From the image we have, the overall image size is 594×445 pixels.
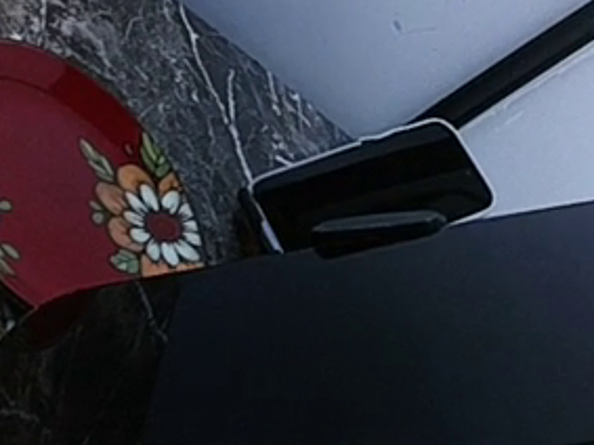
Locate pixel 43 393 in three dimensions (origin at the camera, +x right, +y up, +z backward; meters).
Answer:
(-0.041, -0.027, -0.107)

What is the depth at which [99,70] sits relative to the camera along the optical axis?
15.97 inches

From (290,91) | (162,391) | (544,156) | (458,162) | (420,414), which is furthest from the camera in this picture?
(544,156)

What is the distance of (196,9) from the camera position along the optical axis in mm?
624

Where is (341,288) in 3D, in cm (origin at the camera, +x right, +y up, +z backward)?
(0.7, -1.1, -11.6)

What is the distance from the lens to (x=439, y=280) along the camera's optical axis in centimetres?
10.9

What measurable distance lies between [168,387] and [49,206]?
0.696 ft

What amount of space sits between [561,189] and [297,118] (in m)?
0.294

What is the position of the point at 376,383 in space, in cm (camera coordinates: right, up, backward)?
(1.0, -2.0, -8.7)

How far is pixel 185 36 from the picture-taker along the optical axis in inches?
21.42

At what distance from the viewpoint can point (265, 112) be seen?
59.5 cm

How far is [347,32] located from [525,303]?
0.643m

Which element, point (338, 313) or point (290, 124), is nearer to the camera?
point (338, 313)

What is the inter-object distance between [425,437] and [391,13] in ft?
2.216

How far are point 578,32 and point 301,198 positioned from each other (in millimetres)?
510

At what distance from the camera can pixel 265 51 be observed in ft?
2.276

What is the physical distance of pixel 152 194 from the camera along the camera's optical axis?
1.169 ft

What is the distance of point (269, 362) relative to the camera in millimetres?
100

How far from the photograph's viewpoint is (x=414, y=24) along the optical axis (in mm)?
724

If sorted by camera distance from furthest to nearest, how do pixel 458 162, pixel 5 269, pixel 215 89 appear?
pixel 215 89
pixel 458 162
pixel 5 269

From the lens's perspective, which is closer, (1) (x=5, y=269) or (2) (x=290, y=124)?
(1) (x=5, y=269)

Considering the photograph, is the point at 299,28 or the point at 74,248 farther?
the point at 299,28
